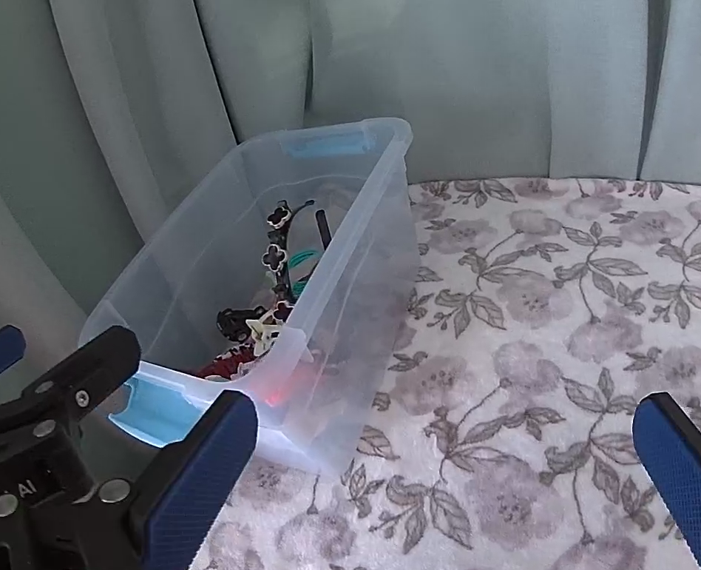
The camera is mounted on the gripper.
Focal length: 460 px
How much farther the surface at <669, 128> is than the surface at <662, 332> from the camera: 5.5 cm.
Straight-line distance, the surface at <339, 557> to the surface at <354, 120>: 45.7 cm.
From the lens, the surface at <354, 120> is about 52.1 cm away.
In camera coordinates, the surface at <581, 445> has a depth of 29.6 cm.
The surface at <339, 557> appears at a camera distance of 30.1 cm.
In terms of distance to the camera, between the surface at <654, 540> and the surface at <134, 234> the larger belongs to the surface at <134, 234>.
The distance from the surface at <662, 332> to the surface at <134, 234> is 56.5 cm.
